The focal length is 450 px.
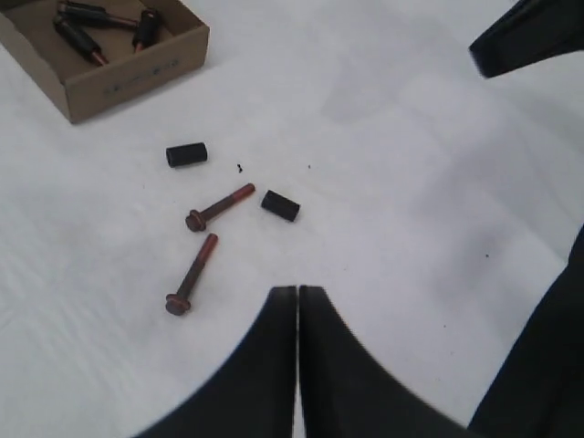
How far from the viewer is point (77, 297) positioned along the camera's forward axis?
33.5 cm

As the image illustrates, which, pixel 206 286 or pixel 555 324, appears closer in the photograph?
pixel 206 286

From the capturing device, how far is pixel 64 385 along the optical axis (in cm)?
30.8

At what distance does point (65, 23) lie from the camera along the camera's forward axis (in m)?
0.42

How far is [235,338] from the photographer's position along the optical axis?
1.161 feet

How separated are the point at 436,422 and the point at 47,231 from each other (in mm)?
356

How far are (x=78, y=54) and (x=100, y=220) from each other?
6.84 inches

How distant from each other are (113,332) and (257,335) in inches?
11.05

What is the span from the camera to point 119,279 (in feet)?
1.15

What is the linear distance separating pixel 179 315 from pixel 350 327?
143 mm

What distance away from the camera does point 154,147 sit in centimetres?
41.1

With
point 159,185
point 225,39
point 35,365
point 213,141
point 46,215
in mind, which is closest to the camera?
point 35,365

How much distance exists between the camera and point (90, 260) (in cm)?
35.0

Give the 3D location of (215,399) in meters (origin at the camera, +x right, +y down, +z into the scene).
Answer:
(-0.012, 0.030, 0.068)

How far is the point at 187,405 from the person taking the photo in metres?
0.07

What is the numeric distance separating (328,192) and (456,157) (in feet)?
0.57

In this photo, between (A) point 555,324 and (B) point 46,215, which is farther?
(A) point 555,324

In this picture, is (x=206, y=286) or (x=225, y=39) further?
(x=225, y=39)

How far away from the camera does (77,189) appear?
1.221 ft

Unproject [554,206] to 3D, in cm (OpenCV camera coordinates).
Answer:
(30.2, 0.8, 52.6)

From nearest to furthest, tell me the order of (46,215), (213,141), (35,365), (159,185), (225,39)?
(35,365), (46,215), (159,185), (213,141), (225,39)

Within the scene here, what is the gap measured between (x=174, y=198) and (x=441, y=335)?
0.873 ft

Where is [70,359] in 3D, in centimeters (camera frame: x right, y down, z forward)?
(-15.4, 11.1, 31.6)
